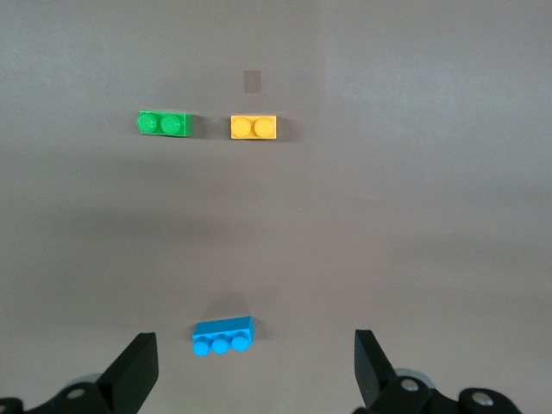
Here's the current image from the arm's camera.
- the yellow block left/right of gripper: left
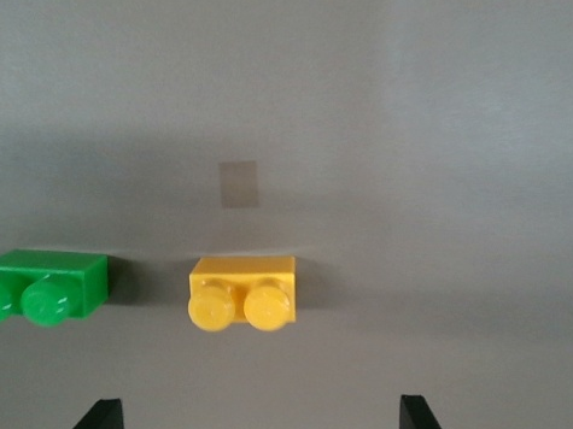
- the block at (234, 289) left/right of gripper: left
